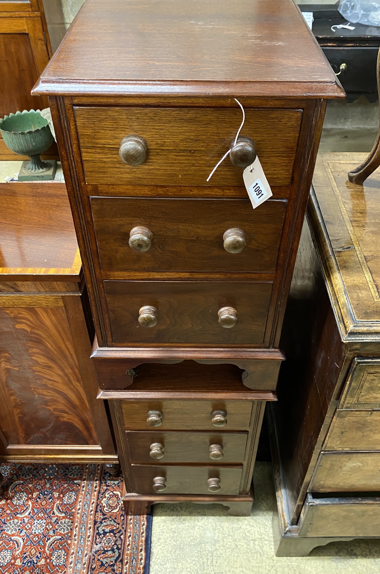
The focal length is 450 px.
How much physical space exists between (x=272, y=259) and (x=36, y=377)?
0.67m

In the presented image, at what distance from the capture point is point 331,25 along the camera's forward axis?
169cm

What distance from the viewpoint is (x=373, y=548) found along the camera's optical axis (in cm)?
123

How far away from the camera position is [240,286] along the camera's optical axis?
78 cm

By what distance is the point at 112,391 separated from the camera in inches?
38.2

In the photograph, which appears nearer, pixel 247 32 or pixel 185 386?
pixel 247 32

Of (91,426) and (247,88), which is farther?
(91,426)

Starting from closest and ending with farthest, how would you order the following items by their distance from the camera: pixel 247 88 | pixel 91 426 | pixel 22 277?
pixel 247 88 → pixel 22 277 → pixel 91 426

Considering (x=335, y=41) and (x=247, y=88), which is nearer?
(x=247, y=88)

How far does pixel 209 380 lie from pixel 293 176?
0.53 m

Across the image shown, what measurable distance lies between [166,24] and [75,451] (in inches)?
42.2

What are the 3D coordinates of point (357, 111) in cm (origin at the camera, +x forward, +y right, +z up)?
(208, 78, 81)

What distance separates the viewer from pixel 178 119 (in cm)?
59

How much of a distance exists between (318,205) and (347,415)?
0.42 meters

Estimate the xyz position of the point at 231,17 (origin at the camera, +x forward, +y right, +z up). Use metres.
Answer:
(0.78, 0.07, 0.47)

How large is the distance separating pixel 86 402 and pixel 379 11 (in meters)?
1.76

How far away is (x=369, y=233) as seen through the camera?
892 mm

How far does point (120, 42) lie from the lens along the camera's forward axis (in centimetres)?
68

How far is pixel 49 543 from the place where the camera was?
4.00 ft

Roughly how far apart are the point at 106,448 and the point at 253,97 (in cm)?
102

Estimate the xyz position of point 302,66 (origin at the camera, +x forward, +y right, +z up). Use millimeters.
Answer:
(615, 153, 301)

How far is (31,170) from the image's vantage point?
2045mm

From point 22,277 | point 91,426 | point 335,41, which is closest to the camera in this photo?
point 22,277
